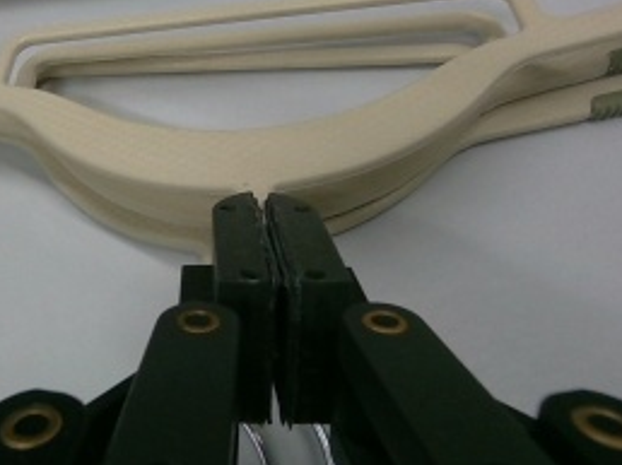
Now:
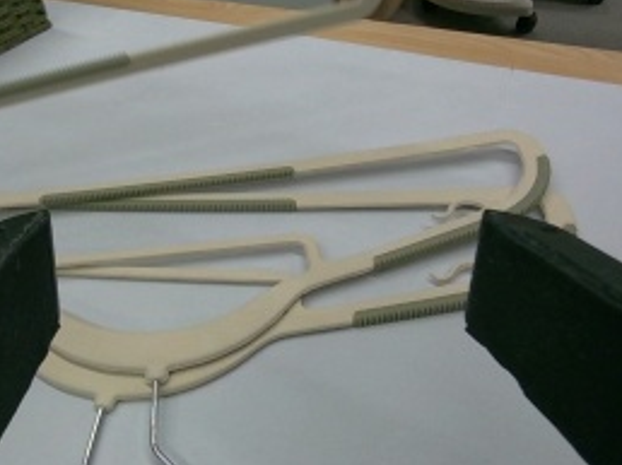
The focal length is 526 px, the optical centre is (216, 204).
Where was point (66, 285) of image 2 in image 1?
[113, 87]
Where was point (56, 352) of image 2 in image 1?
[120, 187]
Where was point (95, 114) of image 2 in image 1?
out of view
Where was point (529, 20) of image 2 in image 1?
out of view
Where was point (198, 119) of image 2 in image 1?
out of view
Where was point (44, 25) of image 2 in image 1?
out of view
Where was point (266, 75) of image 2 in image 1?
out of view
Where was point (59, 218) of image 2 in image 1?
out of view
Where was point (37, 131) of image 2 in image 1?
out of view
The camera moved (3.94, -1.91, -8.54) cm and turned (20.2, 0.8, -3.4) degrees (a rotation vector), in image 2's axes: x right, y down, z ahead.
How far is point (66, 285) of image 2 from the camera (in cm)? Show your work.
Same point in image 1: (113, 87)
Lens distortion: small
Corrected for the turn = (113, 87) rotated by (-20.2, -0.8, 3.4) degrees = (109, 269)
Disparity in x = 109 - 66 = 43 px
Pixels from centre = 109 - 216 = -107 px
Depth = (focal length * move right - pixels from centre * move ahead) / disparity = (526 * 3.94 - (-107) * (-8.54)) / 43 = (2072.44 - 913.78) / 43 = 1158.66 / 43 = 26.9 cm
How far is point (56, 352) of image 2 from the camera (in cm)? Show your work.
Same point in image 1: (120, 187)
Lens distortion: small
Corrected for the turn = (120, 187) rotated by (-20.2, -0.8, 3.4) degrees = (103, 372)
Disparity in x = 103 - 56 = 47 px
Pixels from centre = 103 - 216 = -113 px
Depth = (focal length * move right - pixels from centre * move ahead) / disparity = (526 * 3.94 - (-113) * (-8.54)) / 47 = (2072.44 - 965.02) / 47 = 1107.42 / 47 = 23.6 cm
